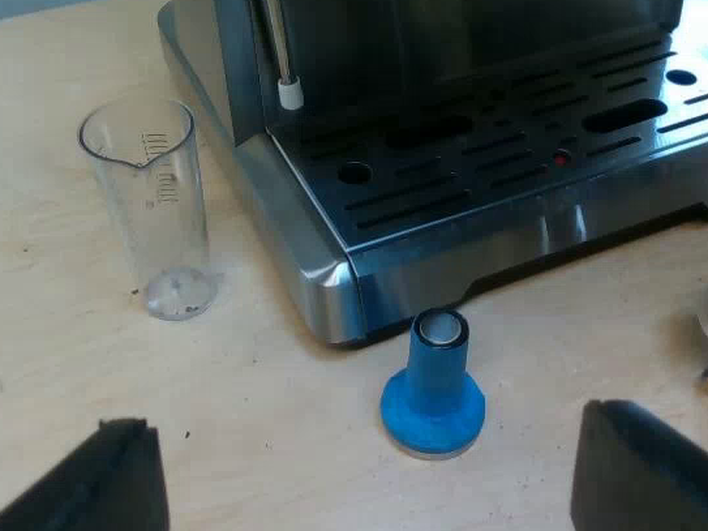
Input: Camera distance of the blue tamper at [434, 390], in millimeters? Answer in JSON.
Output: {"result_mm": 354}
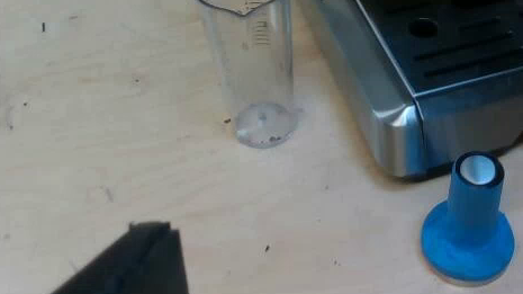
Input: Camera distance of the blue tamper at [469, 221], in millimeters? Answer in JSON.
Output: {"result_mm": 342}
